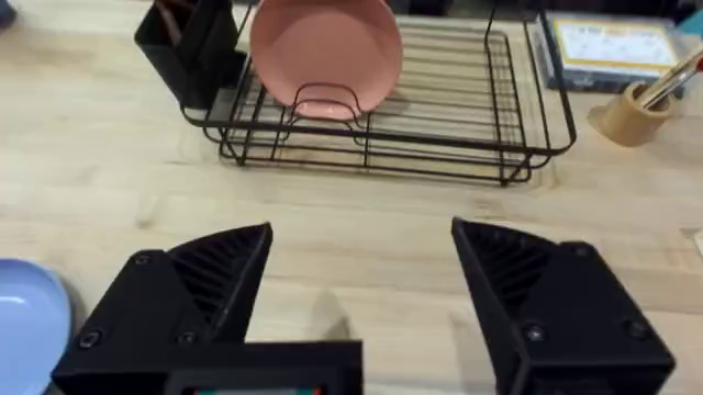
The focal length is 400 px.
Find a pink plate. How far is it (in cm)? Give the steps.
Location: (325, 42)
Edge pixels: (253, 59), (401, 59)
Span in the image = 401 - 253 = 148 px
True span ≈ 17.6 cm
Distance = focal length · true span / span in the image = 400 · 17.6 / 148 = 47.6 cm
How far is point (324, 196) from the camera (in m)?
0.46
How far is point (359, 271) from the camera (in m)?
0.42
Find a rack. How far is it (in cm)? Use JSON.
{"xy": [459, 125], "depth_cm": 52.5}
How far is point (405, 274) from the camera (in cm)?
41.8
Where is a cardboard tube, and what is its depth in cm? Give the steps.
Location: (631, 124)
Edge pixels: (617, 97), (655, 131)
Span in the image = √((655 - 617)² + (131 - 97)²) = 51 px
True span ≈ 6.0 cm
Distance = focal length · true span / span in the image = 400 · 6.0 / 51 = 47.1 cm
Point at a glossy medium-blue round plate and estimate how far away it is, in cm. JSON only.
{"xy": [35, 305], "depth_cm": 39.2}
